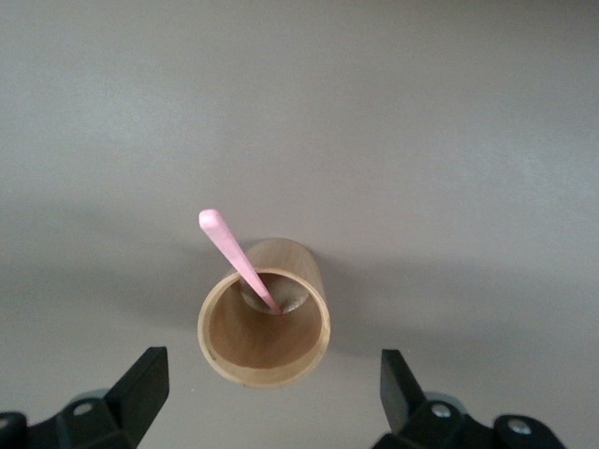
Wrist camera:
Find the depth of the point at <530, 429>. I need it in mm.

Close to 93 mm.

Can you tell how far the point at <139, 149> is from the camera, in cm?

Around 33.8 cm.

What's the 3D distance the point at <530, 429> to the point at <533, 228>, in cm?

I get 30.3 cm.

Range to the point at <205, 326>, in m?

About 0.237 m from the camera.

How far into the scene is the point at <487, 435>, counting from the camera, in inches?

Its depth is about 4.0 in.

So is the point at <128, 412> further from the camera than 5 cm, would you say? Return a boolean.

True

